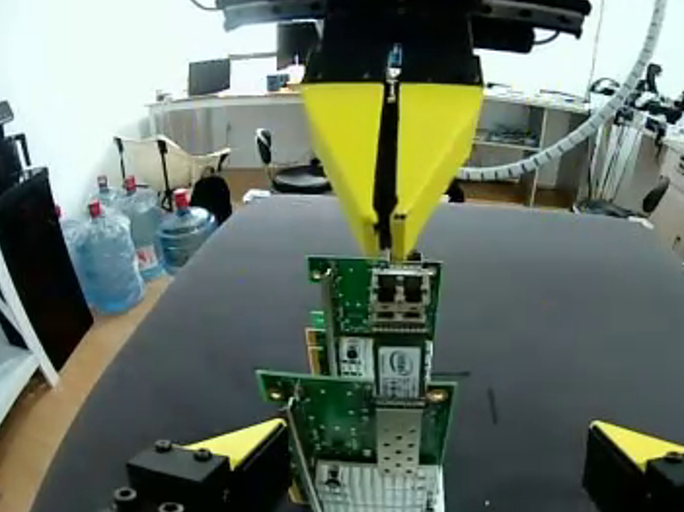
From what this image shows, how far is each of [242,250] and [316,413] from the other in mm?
409

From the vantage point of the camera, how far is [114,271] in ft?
5.265

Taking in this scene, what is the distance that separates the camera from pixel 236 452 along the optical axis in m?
0.087

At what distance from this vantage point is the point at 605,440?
0.253 ft

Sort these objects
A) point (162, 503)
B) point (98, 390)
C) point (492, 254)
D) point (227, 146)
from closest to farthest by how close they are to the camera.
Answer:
point (162, 503) < point (98, 390) < point (492, 254) < point (227, 146)

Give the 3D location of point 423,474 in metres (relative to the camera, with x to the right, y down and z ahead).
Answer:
(0.029, 0.085, 0.142)

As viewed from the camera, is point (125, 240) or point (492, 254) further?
point (125, 240)

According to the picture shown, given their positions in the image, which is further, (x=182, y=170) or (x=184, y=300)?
(x=182, y=170)

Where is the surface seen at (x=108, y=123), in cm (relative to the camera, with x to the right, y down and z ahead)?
(-145.3, -78.7, 210.0)

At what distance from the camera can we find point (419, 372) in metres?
0.119

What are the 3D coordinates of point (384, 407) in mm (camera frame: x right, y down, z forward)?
(12, 48, 123)

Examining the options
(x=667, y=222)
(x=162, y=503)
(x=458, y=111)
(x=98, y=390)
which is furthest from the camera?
(x=667, y=222)

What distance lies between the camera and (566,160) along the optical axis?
8.442 feet

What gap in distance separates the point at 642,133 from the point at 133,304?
2.722 m

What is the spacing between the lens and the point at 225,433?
0.281m

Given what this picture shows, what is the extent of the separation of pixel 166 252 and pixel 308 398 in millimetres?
1598

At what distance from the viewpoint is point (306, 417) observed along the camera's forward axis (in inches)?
5.38

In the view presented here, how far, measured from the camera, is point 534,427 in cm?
26.2

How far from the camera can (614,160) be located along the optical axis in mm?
2007

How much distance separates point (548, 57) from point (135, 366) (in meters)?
2.922

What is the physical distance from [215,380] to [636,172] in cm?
234.0

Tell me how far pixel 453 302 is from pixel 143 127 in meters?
2.670

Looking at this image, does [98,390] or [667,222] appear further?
[667,222]
